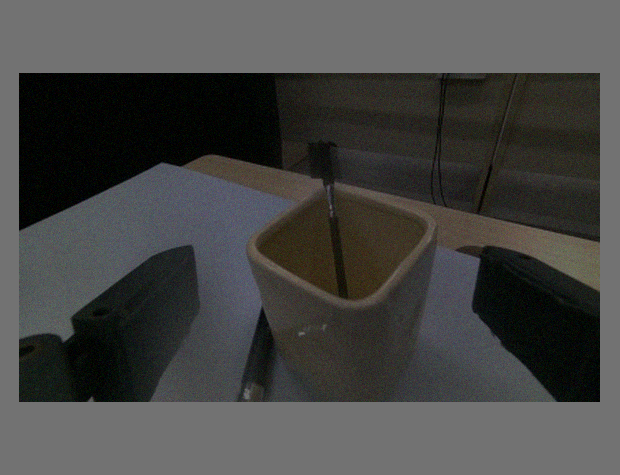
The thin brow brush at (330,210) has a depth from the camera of seven inches.
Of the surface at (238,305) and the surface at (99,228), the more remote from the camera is the surface at (99,228).
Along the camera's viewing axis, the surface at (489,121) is forty-six inches out.
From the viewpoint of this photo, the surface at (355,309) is five inches away.
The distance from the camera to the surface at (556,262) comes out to eleven inches.
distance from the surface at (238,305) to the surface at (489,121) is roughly fifty-one inches
